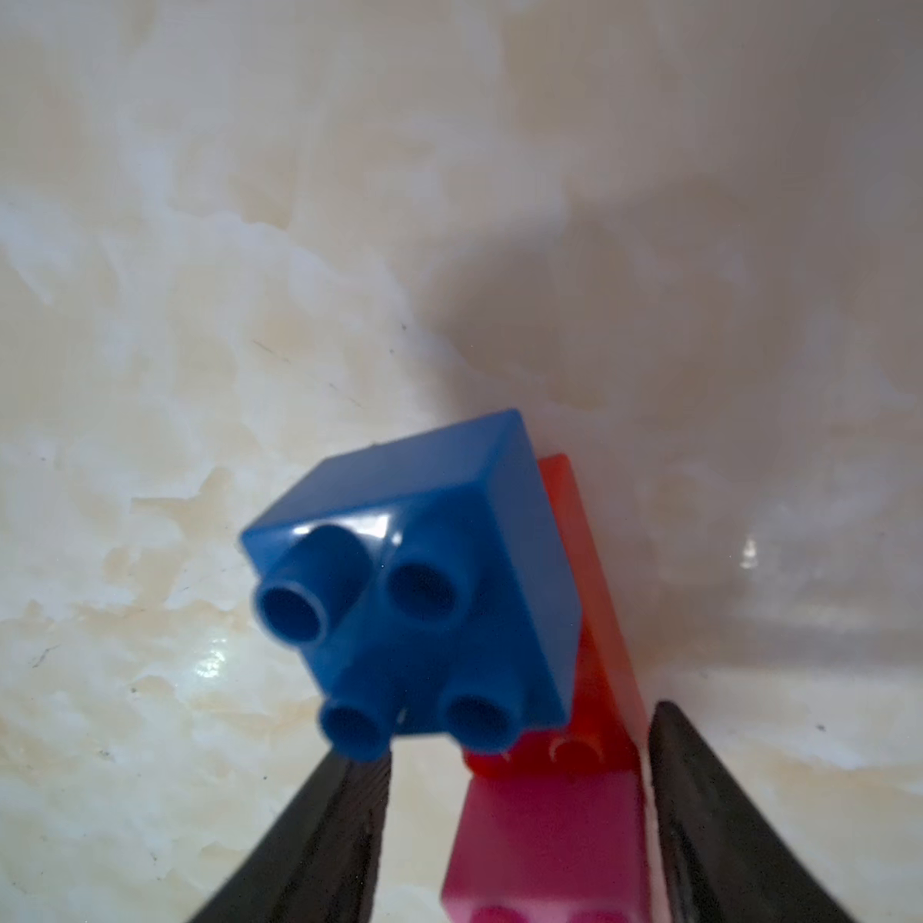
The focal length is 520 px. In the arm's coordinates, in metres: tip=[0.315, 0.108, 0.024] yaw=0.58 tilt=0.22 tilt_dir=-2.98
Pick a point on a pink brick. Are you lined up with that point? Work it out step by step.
Pink brick: pixel (548, 848)
Spot straight below the gripper: (521, 741)
Gap right in the image ≈ 0.007 m
Gap up in the image ≈ -0.008 m
Image right, in the arm's axes = (cos(yaw), sin(yaw)) = (cos(0.58), sin(0.58)) = (0.836, 0.548)
Image up, in the arm's axes = (-sin(yaw), cos(yaw)) = (-0.548, 0.836)
Move = gap right × image right + gap up × image up = 0.007 × (0.836, 0.548) + (-0.008) × (-0.548, 0.836) = (0.010, -0.003) m
Target = tip + move = (0.315, 0.108) + (0.010, -0.003) = (0.325, 0.105) m
Distance to move = √(0.010² + (-0.003)²) = 0.010 m
Lined up (within 0.02 m)? 0.010 < 0.02, so yes
